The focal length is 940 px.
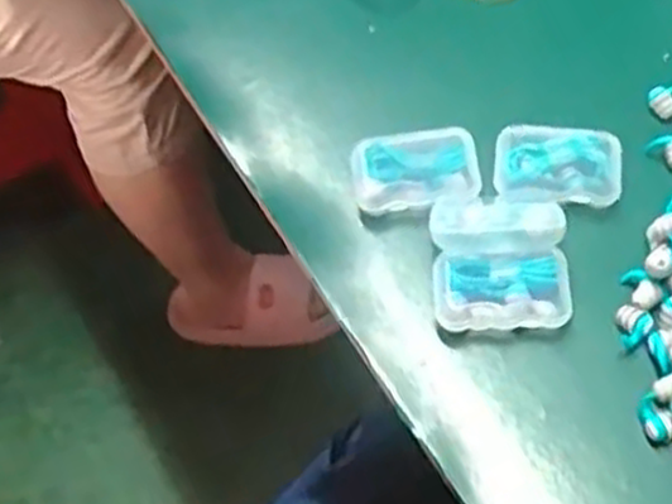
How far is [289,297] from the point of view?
1140 mm

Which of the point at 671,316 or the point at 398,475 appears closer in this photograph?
the point at 671,316

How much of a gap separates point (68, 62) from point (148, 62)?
0.243ft

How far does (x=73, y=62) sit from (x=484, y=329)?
24.16 inches

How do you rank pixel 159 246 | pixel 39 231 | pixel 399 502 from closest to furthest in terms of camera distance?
pixel 399 502
pixel 159 246
pixel 39 231

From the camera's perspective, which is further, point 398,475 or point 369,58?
point 398,475

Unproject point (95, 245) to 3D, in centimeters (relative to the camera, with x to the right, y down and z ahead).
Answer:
(-31.2, -0.8, 127.0)

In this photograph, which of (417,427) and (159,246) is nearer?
(417,427)

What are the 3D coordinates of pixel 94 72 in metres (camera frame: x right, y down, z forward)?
(-0.218, -0.163, 0.881)

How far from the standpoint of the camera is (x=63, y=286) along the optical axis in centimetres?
128.8

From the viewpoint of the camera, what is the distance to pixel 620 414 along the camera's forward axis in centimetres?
35.7

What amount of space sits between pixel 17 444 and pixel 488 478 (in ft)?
3.095

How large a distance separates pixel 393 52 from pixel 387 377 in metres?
0.177

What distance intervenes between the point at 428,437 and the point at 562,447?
2.04 inches

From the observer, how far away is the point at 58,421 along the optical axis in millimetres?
1172

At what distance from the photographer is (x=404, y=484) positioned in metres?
0.554

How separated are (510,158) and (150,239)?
732 mm

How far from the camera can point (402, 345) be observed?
0.383 metres

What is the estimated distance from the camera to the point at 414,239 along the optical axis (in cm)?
40.4

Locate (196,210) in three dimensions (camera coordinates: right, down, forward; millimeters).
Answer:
(-147, -45, 1025)

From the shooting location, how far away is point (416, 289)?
0.386m

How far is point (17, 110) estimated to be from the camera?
117.0 cm

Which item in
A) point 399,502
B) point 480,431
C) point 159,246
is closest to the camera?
point 480,431
